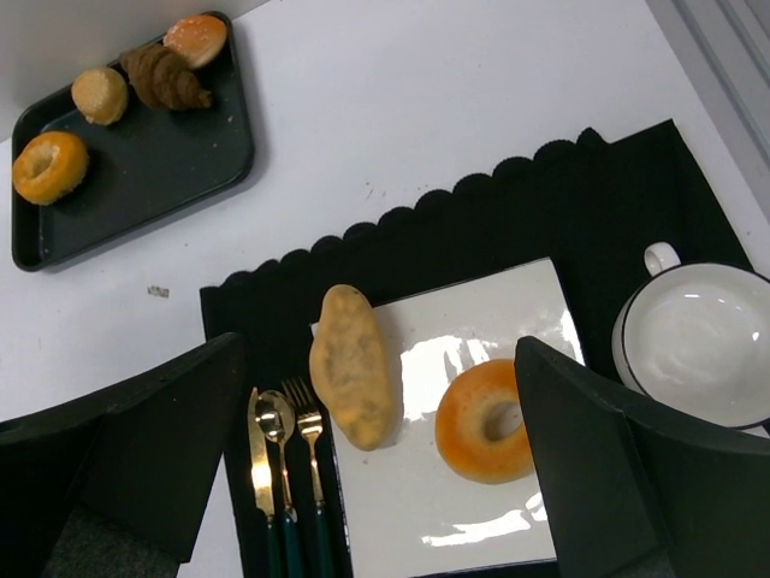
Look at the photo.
> What distance along the pointing axis separates the jaws from the long loaf near column 351, row 365?
10.8 centimeters
> How far across, left or right, is the black scalloped placemat near column 481, row 217 from the jaws?
7.9 centimeters right
> Hey, is the white square plate near column 505, row 301 within 60 centimeters of your fingertips right now?
Yes
> Operator check: the long loaf near column 351, row 365 left or right of TCP?
Left
